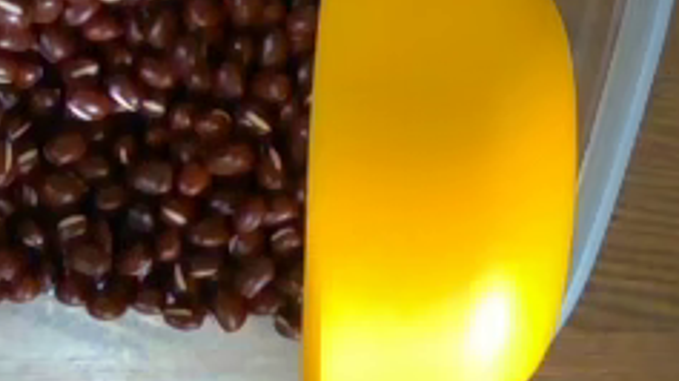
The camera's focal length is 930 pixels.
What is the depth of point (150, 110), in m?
0.155
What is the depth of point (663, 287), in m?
0.298
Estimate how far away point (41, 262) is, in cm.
15.6
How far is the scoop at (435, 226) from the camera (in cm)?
11.0
